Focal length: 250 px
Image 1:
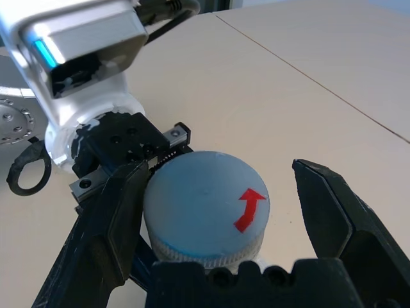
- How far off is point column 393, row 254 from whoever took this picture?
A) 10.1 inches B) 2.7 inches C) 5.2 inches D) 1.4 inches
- B)
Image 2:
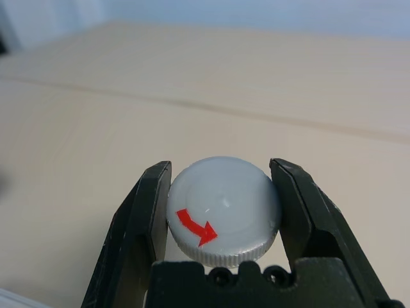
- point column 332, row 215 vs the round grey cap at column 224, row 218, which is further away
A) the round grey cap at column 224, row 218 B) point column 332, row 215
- A)
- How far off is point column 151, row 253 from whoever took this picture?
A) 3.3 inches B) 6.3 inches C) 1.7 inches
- A)
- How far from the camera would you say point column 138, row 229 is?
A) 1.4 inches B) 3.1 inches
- B)
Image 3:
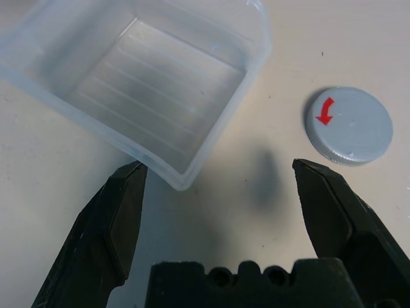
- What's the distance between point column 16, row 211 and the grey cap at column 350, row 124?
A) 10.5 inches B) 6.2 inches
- B)
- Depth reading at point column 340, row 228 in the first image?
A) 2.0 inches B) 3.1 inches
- B)
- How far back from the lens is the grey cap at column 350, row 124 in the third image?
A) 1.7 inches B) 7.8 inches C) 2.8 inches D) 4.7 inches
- D)
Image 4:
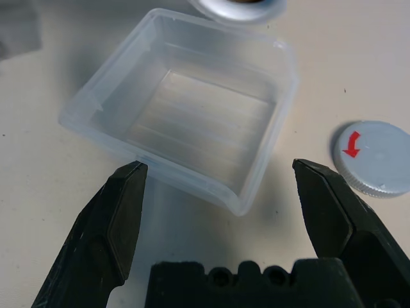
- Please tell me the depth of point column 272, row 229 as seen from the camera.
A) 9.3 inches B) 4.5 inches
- B)
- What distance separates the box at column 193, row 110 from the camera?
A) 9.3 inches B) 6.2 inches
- B)
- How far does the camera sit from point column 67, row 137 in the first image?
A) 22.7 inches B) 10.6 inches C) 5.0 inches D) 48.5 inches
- C)
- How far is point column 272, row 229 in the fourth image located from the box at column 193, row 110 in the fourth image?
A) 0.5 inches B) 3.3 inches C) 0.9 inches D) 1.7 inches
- B)
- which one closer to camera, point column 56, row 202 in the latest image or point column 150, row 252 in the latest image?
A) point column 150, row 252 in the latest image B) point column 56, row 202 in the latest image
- A)
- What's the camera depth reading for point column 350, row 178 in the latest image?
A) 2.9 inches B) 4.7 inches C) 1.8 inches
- B)
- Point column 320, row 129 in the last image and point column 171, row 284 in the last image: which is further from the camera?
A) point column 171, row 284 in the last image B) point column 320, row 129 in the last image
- B)
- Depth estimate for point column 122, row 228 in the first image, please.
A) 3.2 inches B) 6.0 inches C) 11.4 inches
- A)
